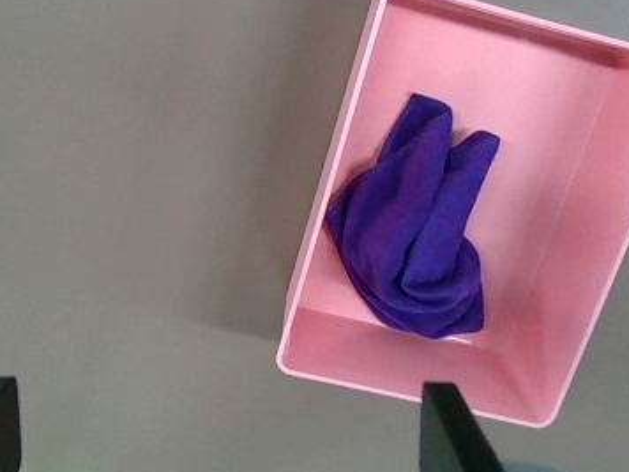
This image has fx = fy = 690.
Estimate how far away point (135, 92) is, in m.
0.595
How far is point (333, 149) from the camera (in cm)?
54.8
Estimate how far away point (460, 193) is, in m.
0.570
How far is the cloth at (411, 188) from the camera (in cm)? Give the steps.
True size ≈ 21.4 cm
Endpoints: (399, 330), (420, 95)
Size in pixels = √((420 − 399)² + (330 − 95)²) = 236 px
Distance from the camera = focal length × true size / size in pixels = 690 × 21.4 / 236 = 62.6 cm
